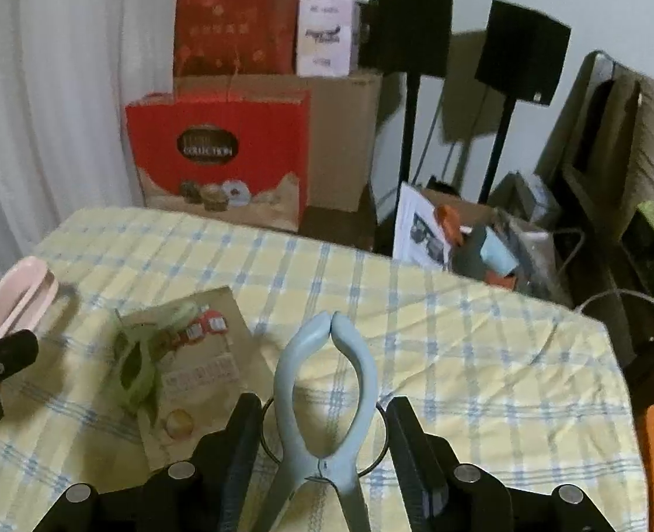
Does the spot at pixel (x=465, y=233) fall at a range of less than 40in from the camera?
yes

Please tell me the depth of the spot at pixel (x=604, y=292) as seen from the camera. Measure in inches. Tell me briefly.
Approximately 15.7in.

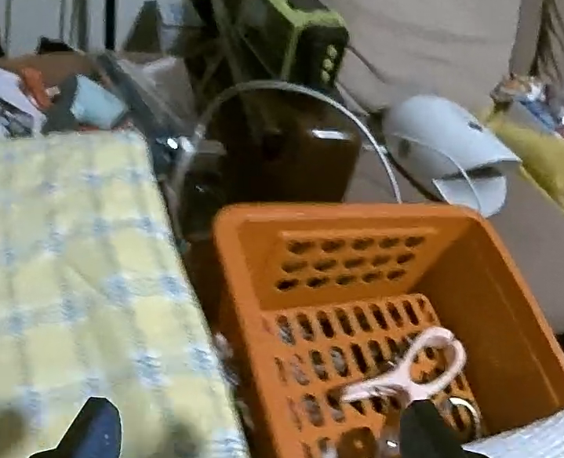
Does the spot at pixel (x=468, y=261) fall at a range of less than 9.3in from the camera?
no

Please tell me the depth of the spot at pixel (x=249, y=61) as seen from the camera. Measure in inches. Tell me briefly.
Approximately 20.4in.

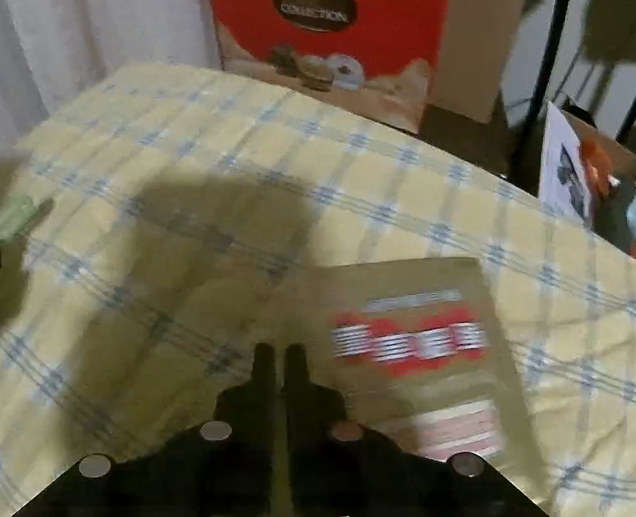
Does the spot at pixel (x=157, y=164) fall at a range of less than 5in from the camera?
no

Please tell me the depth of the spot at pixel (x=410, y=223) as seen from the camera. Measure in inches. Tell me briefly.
Approximately 7.2in.

